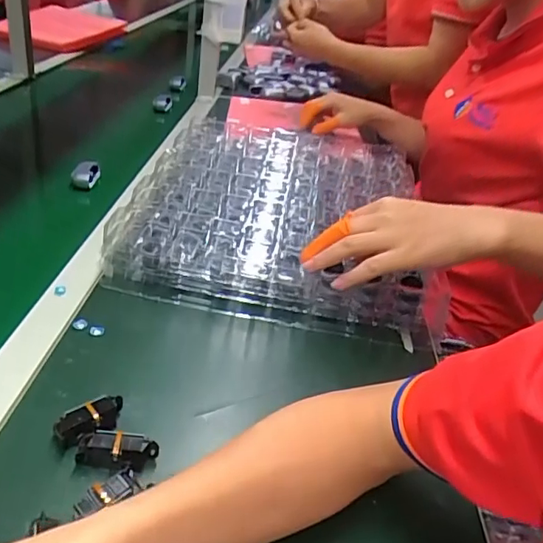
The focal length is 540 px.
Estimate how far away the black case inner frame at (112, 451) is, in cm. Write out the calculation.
Endpoints: (78, 444), (158, 455)
Actual size ≈ 5.7 cm
Size in pixels = sqrt((158 - 78)^2 + (455 - 444)^2) = 81 px
Distance from the camera = focal length * actual size / size in pixels = 540 * 5.7 / 81 = 38.0 cm
